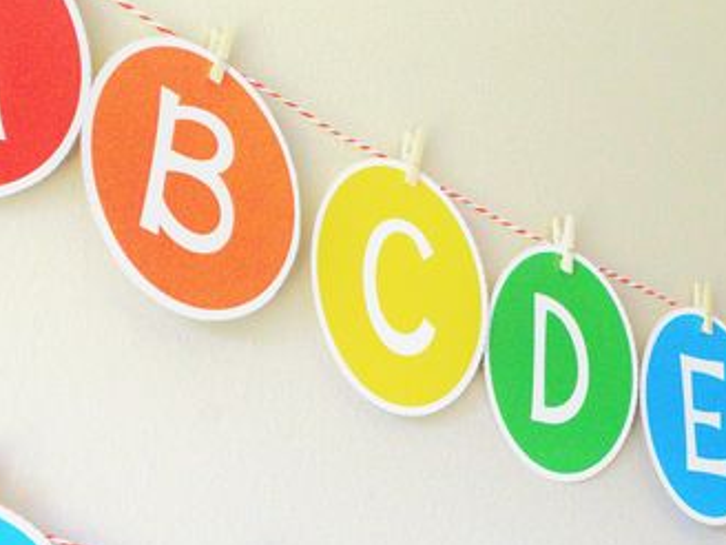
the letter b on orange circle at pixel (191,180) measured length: 10.9 cm.
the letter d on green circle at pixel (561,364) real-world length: 10.2 cm.
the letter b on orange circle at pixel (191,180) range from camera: 72.5 cm.
